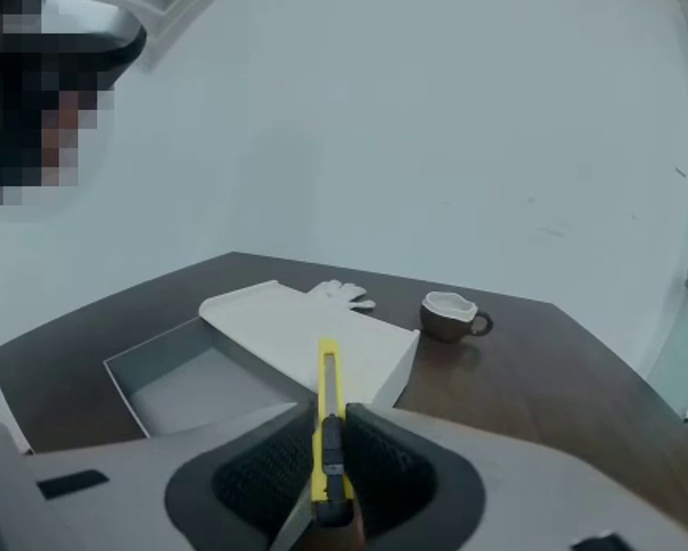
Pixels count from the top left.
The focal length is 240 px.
Please tell me whether the open grey box near (188, 390) or the yellow utility knife near (328, 379) is farther from the camera.
the open grey box
How far does the yellow utility knife near (328, 379) sit from the open grey box near (188, 390), in centimeters? Say it as you would aloud.
twenty-three centimetres
Which is closest to the camera between the point at (507, 362) and the point at (429, 403)?
the point at (429, 403)
Of the point at (284, 185) and the point at (483, 166), which one is farther from the camera?
the point at (284, 185)
Estimate the distance from the camera to the point at (319, 120). [centimeters] Say it as you would aloud.
seventy-four centimetres
Determine whether the point at (491, 214) is located at a distance greater than 140 centimetres from the camera. Yes or no?
no
Estimate depth: the point at (131, 298). [centimeters] Say it as you would aloud.
forty-five centimetres
